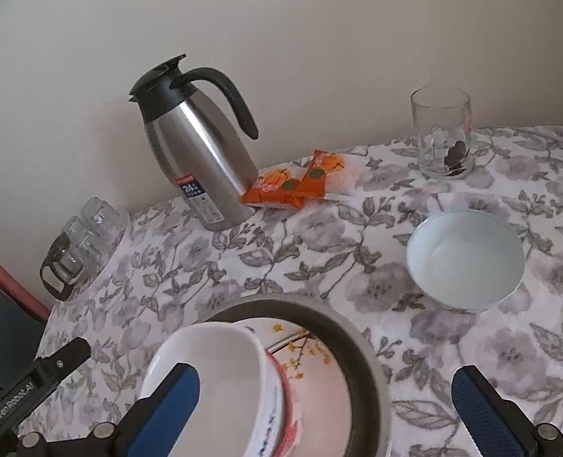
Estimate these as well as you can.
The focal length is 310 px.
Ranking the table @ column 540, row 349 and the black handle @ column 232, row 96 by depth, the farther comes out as the black handle.
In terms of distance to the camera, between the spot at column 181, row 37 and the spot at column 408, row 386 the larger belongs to the spot at column 181, row 37.
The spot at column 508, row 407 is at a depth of 57 mm.
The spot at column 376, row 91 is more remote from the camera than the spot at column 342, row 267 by 121 mm.
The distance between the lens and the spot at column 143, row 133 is 571 mm.
